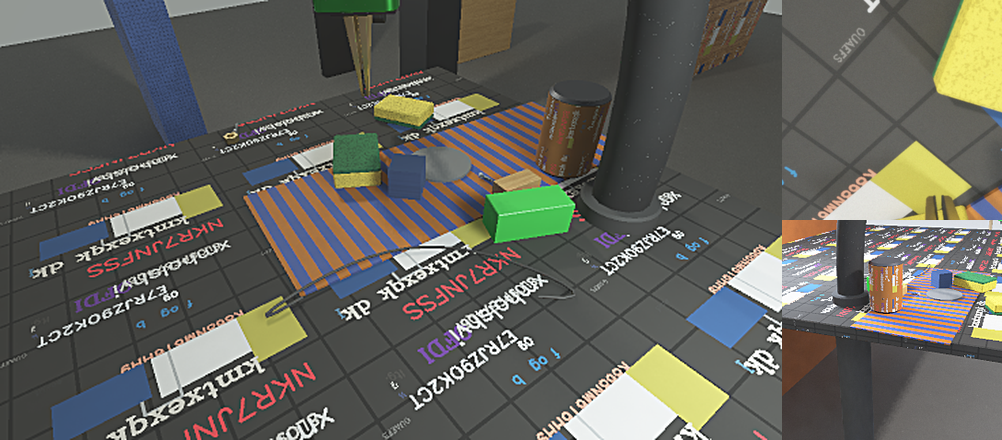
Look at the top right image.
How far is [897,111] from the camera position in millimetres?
160

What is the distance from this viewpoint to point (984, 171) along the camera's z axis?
18.0cm

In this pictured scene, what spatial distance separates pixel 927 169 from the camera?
0.591 ft

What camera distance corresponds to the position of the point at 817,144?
17.4 cm

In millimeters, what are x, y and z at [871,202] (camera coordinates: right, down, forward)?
(-16, 72, 196)

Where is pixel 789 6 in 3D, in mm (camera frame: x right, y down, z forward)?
(-53, -54, 135)

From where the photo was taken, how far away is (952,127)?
0.537 ft

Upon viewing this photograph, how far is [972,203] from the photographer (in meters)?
0.193

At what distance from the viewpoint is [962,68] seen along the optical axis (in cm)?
12.0

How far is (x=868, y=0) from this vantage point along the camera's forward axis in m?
0.132

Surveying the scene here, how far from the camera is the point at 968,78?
0.401ft
